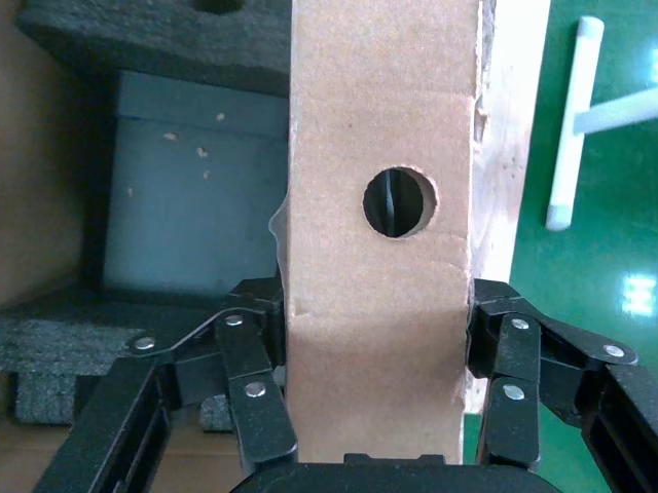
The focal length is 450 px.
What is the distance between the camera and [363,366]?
12.4cm

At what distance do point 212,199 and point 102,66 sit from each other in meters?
0.151

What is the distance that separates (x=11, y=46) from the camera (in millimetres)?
342

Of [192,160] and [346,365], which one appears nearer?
[346,365]

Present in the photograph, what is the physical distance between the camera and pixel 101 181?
463 mm

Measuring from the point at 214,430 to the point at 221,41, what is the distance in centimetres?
32.8

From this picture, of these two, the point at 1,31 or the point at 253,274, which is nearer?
the point at 1,31

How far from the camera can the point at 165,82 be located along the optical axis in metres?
0.430

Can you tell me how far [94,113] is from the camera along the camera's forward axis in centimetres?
45.9

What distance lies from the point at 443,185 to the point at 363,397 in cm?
6.3

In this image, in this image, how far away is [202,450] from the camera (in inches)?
14.23

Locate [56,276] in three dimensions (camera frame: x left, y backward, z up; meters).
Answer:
(0.261, -0.437, -0.029)

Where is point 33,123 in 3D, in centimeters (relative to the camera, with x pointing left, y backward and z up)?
(24.4, -37.8, 10.1)

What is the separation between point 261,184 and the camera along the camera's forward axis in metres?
0.463

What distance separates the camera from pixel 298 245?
0.395 feet

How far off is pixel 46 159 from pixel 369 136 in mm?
385

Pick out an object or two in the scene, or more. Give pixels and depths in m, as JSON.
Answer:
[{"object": "box", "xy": [380, 268], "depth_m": 0.121}]
